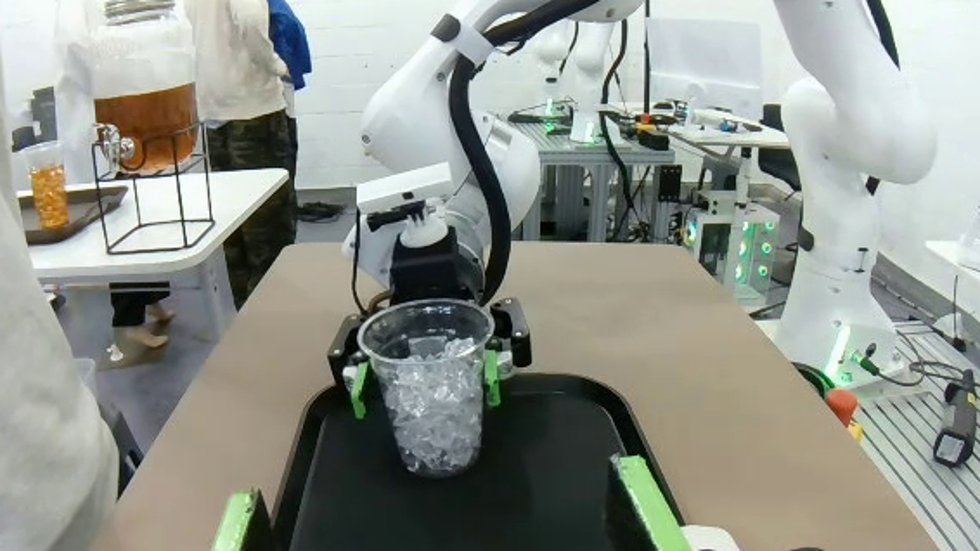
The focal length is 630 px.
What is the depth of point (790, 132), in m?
0.72
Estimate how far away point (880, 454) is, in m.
0.58
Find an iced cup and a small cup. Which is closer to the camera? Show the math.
Iced cup: at (449, 375), depth ≈ 40.1 cm
Small cup: at (56, 205), depth ≈ 100.5 cm
Comparison: 40.1 < 100.5
Closer to the camera: iced cup
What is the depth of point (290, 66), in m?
2.33
